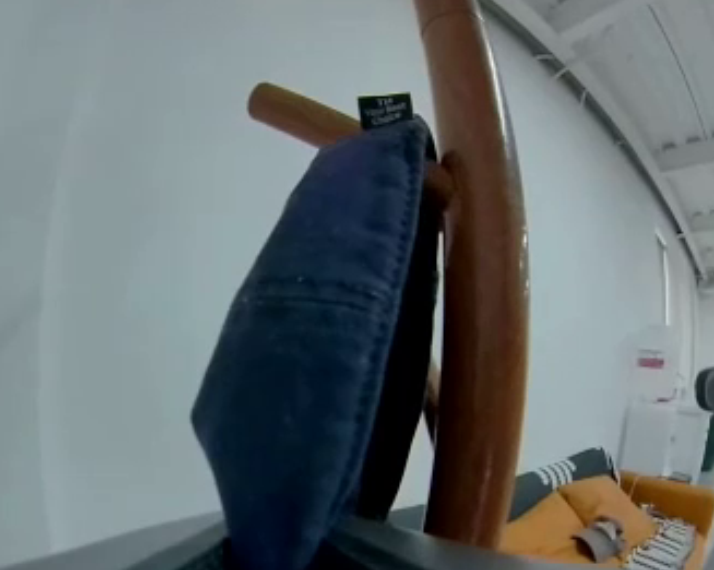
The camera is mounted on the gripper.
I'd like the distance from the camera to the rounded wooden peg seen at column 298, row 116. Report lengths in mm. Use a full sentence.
The camera sees the rounded wooden peg seen at column 298, row 116 at a depth of 134 millimeters.
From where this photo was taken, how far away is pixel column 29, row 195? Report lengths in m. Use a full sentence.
The z-distance from the camera to pixel column 29, row 195 is 0.386 meters.
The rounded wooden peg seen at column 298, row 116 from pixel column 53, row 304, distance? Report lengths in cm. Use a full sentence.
Measured in 3D, the distance from the rounded wooden peg seen at column 298, row 116 to pixel column 53, row 304 is 53.9 centimeters.
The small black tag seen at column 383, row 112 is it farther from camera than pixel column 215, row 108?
Nope
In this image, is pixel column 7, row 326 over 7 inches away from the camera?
Yep
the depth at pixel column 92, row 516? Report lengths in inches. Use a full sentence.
Pixel column 92, row 516 is at a depth of 14.0 inches.
